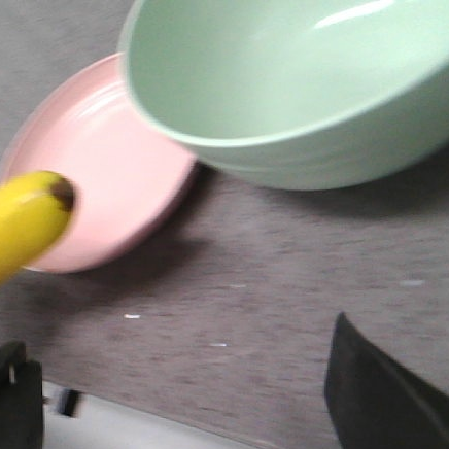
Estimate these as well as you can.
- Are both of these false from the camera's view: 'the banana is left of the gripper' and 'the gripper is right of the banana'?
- No
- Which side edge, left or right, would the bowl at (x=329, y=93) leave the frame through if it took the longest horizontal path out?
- Left
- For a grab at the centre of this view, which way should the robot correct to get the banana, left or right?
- Left
